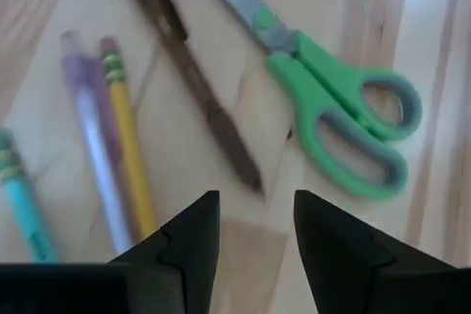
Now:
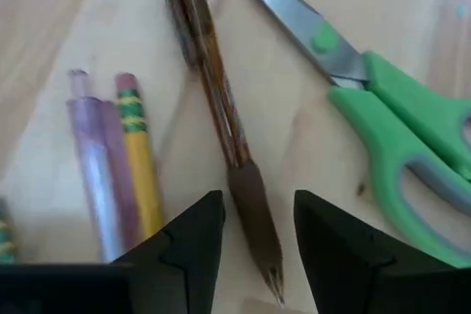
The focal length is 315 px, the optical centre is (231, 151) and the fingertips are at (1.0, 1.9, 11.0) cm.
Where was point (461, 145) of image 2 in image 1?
[361, 102]
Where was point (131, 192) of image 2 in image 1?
[115, 129]
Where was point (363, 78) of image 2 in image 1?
[292, 50]
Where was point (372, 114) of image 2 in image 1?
[297, 77]
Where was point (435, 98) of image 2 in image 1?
[344, 66]
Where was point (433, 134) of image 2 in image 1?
[341, 93]
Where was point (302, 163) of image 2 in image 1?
[245, 114]
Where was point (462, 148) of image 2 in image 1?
[361, 104]
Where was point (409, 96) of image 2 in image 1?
[325, 64]
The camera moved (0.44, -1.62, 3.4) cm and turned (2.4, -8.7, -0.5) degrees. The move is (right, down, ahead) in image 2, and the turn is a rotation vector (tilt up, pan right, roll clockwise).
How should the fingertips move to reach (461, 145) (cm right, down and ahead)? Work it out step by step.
In image 1: (361, 102)
Lens distortion: small
With the camera's turn undone = (361, 102) rotated by (-2.4, 8.7, 0.5) degrees = (421, 114)
Disparity in x = 421 - 461 = -40 px
Pixels from centre = 421 - 231 = 190 px
Depth = (focal length × move right - pixels from centre × move ahead) / disparity = (315 × 0.44 - 190 × 3.4) / (-40) = (138.6 - 646) / (-40) = -507.4 / (-40) = 12.7 cm
Right of the camera = (x - centre x) × depth / focal length = (461 - 231) × 12.7 / 315 = 9.3 cm
Down from the camera = (y - centre y) × depth / focal length = (145 - 151) × 12.7 / 315 = -0.2 cm
From the fingertips = (right, down, depth) - fingertips = (9.3, -0.2, 12.7) - (1.0, 1.9, 11.0) = (8.3, -2.1, 1.7) cm
Between the fingers? no
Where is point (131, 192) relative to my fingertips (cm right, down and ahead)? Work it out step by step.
In image 1: (115, 129)
Lens distortion: small
With the camera's turn undone = (115, 129) rotated by (-2.4, 8.7, 0.5) degrees = (167, 142)
Disparity in y = 142 - 192 = -50 px
Pixels from centre = 142 - 151 = -9 px
Depth = (focal length × move down - pixels from centre × move ahead) / disparity = (315 × (-1.62) - (-9) × 3.4) / (-50) = (-510.3 - (-30.6)) / (-50) = -479.7 / (-50) = 9.6 cm
Right of the camera = (x - centre x) × depth / focal length = (131 - 231) × 9.6 / 315 = -3.0 cm
Down from the camera = (y - centre y) × depth / focal length = (192 - 151) × 9.6 / 315 = 1.2 cm
From the fingertips = (right, down, depth) - fingertips = (-3.0, 1.2, 9.6) - (1.0, 1.9, 11.0) = (-4.0, -0.7, -1.4) cm
Between the fingers? maybe
